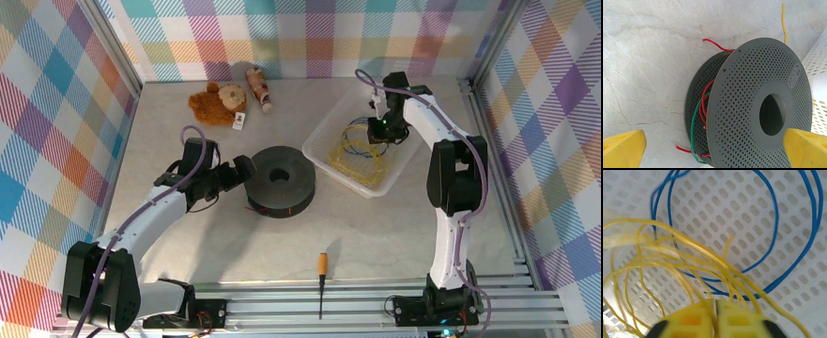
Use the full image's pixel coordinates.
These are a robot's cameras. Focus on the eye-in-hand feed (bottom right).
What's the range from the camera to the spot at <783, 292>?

In camera coordinates, the spot at <783, 292> has a depth of 13.5cm.

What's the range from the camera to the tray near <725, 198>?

In camera coordinates, the tray near <725, 198> has a depth of 12.9cm.

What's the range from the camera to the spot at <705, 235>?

In camera coordinates, the spot at <705, 235> has a depth of 14.2cm.

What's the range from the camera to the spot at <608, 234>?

In camera coordinates, the spot at <608, 234> has a depth of 16.4cm.

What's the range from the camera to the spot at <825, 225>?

In camera coordinates, the spot at <825, 225> has a depth of 11.5cm.

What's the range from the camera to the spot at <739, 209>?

In camera coordinates, the spot at <739, 209> has a depth of 12.9cm.

